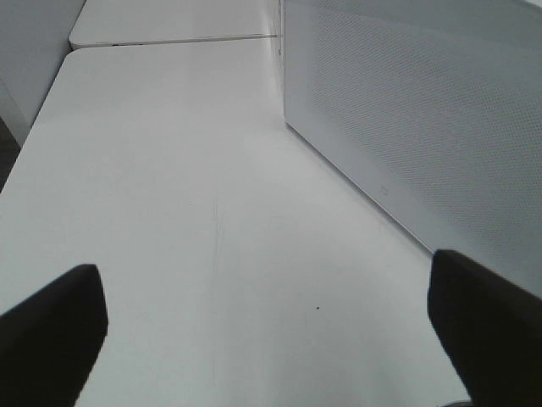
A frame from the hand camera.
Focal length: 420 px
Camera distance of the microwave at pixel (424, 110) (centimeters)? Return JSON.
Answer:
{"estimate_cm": 33.9}
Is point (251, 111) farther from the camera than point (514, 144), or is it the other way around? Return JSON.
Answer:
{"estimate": "point (251, 111)"}
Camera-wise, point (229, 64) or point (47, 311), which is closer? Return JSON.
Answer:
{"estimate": "point (47, 311)"}
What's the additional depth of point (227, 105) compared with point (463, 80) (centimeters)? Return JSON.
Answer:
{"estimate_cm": 29.8}
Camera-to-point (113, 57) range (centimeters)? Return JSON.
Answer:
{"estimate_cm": 69.3}
